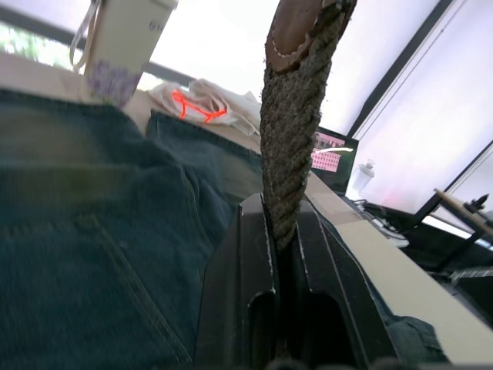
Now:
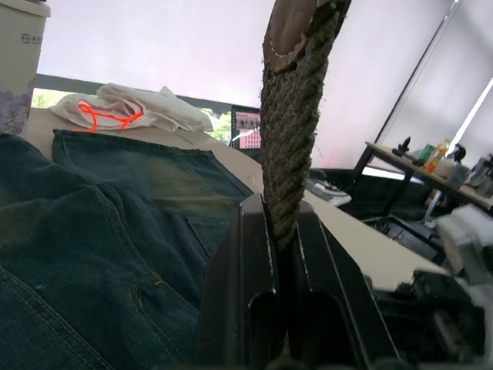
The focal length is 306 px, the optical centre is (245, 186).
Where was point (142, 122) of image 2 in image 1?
[224, 120]
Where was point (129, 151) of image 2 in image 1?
[209, 143]
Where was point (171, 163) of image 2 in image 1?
[244, 164]
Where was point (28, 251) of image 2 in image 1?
[118, 210]
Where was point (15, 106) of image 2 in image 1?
[126, 83]
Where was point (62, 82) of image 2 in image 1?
[160, 71]
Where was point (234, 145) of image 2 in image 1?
hidden
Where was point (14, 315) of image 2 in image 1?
[100, 262]
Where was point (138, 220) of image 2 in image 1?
[212, 208]
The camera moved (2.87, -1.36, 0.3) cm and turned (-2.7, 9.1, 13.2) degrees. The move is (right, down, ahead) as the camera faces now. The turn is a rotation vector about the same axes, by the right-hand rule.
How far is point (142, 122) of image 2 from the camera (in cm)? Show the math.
Same point in image 1: (224, 120)
Lens distortion: small
Corrected for the turn = (224, 120) rotated by (2.7, -9.1, -13.2) degrees = (157, 115)
Parallax in x = 157 - 142 = 15 px
Pixels from centre = 157 - 245 = -88 px
Depth = (focal length * move right - pixels from centre * move ahead) / parallax = (306 * 2.87 - (-88) * 0.3) / 15 = (878.22 - (-26.4)) / 15 = 904.62 / 15 = 60.3 cm
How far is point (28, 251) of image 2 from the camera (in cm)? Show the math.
Same point in image 1: (118, 210)
Lens distortion: small
Corrected for the turn = (118, 210) rotated by (2.7, -9.1, -13.2) degrees = (66, 233)
Parallax in x = 66 - 28 = 38 px
Pixels from centre = 66 - 245 = -179 px
Depth = (focal length * move right - pixels from centre * move ahead) / parallax = (306 * 2.87 - (-179) * 0.3) / 38 = (878.22 - (-53.7)) / 38 = 931.92 / 38 = 24.5 cm
